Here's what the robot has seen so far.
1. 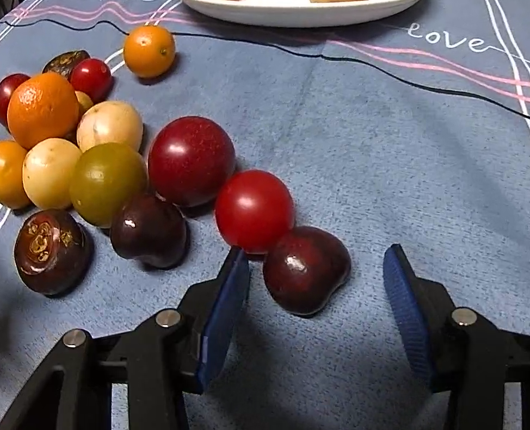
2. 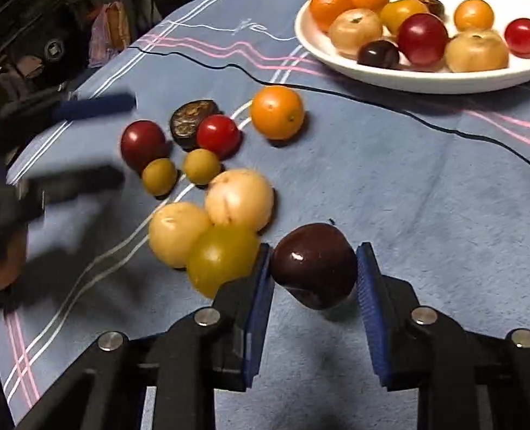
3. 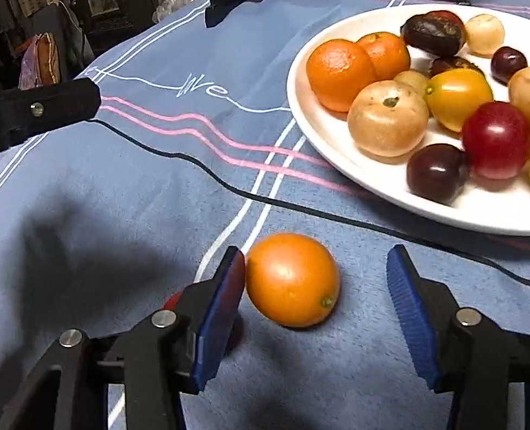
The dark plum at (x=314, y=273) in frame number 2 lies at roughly 10.7 cm from the camera.
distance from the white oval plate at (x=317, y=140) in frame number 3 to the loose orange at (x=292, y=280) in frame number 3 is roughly 6.9 cm
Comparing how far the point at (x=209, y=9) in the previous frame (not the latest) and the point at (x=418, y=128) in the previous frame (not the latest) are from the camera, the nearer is the point at (x=418, y=128) in the previous frame (not the latest).
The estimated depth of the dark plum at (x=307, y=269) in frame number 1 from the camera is 11.1 cm.
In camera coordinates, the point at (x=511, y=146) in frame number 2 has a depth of 14.9 cm.
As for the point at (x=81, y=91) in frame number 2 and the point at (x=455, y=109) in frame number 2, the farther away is the point at (x=81, y=91) in frame number 2.
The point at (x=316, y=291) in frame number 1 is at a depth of 11.1 cm.
